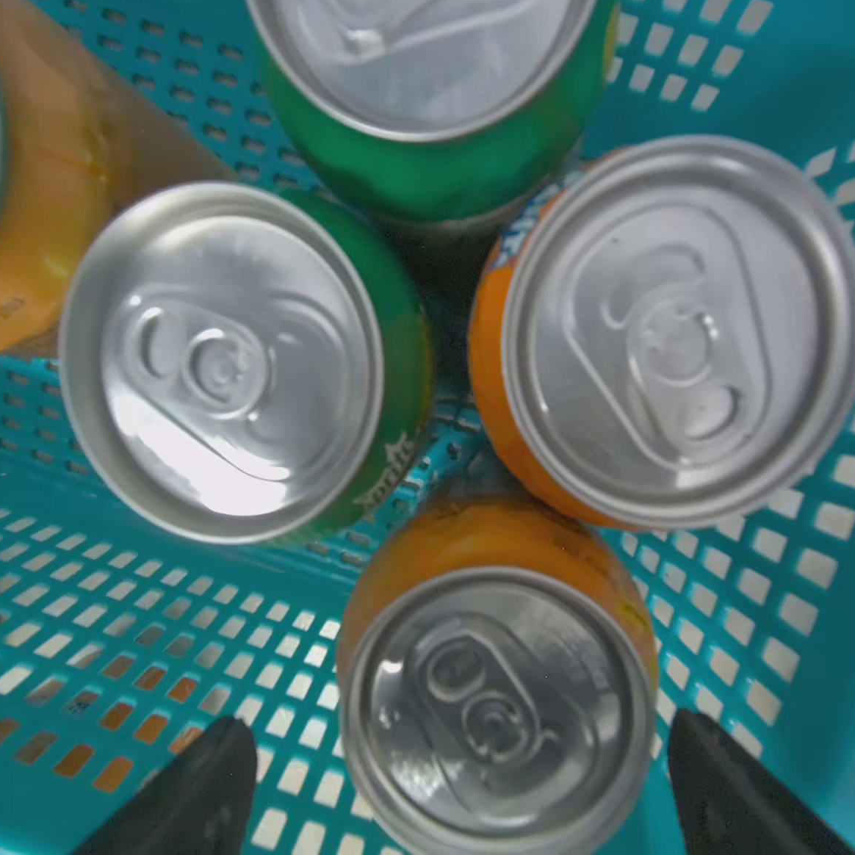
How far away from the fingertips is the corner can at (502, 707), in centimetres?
1.7 centimetres
